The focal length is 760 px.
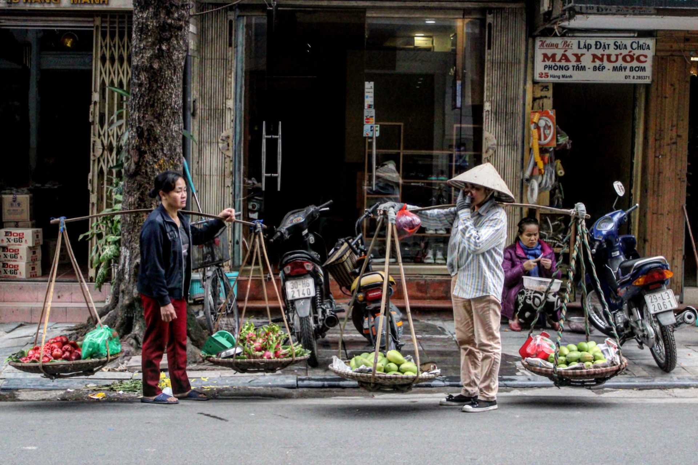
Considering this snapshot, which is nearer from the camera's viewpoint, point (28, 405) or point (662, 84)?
point (28, 405)

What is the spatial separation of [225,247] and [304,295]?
280 cm

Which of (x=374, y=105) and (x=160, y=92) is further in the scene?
(x=374, y=105)

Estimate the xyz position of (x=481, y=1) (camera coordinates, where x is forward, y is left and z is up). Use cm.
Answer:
(922, -160, 279)

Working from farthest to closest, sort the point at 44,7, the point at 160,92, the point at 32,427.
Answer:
1. the point at 44,7
2. the point at 160,92
3. the point at 32,427

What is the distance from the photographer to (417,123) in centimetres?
977

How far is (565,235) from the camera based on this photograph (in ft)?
30.9

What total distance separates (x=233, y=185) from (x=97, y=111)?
1803 millimetres

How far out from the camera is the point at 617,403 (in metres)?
5.96

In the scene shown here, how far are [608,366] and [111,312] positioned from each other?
4.50 meters

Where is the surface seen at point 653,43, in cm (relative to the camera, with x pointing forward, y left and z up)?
(924, -369, 229)

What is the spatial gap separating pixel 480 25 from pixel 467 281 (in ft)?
16.5

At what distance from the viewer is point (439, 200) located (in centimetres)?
972

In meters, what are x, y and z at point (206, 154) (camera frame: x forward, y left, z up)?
(9.22, 1.73, 0.94)

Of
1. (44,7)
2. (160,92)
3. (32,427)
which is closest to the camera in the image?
(32,427)

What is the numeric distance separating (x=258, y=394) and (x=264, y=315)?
280 cm

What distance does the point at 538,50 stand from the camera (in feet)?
30.4

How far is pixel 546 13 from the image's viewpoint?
872cm

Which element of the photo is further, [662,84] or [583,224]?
[662,84]

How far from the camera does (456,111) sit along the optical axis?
9711 mm

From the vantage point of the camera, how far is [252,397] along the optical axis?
20.3 ft

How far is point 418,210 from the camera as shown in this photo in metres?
5.96

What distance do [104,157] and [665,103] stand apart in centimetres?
686
